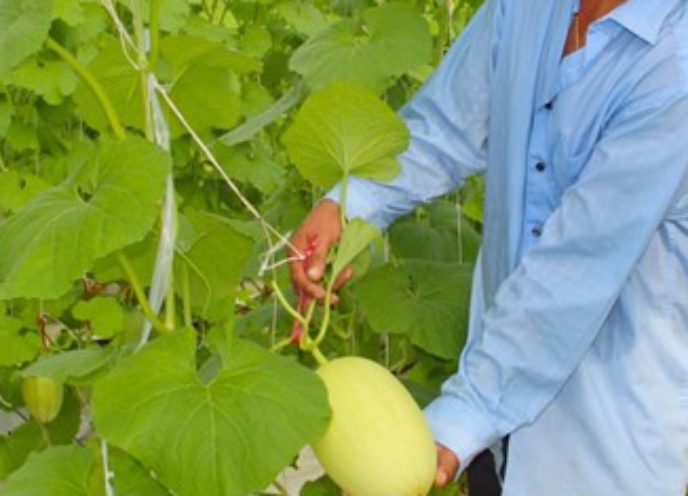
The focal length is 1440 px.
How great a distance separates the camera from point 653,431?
1.85 meters

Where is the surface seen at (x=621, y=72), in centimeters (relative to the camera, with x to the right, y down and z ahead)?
(35, -22, 179)

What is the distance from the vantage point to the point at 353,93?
1780 mm

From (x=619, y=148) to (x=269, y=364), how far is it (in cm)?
48

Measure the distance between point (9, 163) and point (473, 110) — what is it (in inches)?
93.0

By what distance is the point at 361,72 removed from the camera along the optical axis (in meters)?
2.15

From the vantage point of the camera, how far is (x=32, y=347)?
3.07 metres

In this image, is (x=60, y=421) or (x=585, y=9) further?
(x=60, y=421)

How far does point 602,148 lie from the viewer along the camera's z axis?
67.4 inches

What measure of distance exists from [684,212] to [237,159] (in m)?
1.96

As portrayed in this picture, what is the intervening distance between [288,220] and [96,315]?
61 cm

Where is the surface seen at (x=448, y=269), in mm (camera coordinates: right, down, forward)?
(166, 33, 2293)

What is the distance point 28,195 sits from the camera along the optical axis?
11.3 ft

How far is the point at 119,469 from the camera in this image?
1705mm

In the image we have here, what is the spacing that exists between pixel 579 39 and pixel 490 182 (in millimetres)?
244

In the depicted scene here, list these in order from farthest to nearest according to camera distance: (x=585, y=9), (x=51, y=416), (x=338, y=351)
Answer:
(x=51, y=416), (x=338, y=351), (x=585, y=9)

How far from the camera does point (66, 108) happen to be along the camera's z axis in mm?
3959

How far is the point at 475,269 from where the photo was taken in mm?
2208

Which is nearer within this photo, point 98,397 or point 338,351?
point 98,397

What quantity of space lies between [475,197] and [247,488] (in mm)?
1373

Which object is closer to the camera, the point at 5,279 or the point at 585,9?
the point at 5,279

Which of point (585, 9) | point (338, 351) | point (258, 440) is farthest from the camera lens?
point (338, 351)

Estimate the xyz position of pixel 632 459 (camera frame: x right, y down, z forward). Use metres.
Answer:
(0.37, 0.27, 1.85)
